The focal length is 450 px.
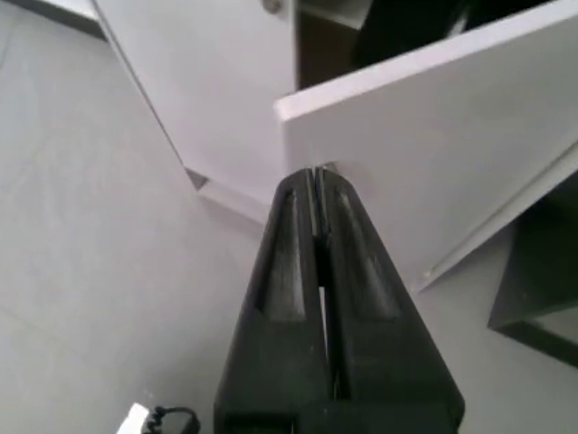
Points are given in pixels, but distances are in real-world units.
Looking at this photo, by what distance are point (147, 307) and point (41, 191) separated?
0.424m

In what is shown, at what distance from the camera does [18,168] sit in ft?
3.792

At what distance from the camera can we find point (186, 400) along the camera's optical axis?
973mm

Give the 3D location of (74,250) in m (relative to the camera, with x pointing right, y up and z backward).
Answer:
(-0.528, -0.081, -1.078)

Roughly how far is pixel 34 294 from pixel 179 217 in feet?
1.313

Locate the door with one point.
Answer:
(503,115)

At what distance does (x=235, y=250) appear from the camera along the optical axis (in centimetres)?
102.7

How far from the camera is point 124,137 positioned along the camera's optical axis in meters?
1.159

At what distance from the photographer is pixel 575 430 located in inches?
34.11

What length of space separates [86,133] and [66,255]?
33.4cm

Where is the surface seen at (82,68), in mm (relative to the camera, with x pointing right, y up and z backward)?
(-582, 416, -1224)

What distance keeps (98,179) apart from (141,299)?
33.2 cm

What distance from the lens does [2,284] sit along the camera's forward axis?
3.559 ft

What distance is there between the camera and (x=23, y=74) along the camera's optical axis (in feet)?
4.109

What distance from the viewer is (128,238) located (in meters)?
1.062
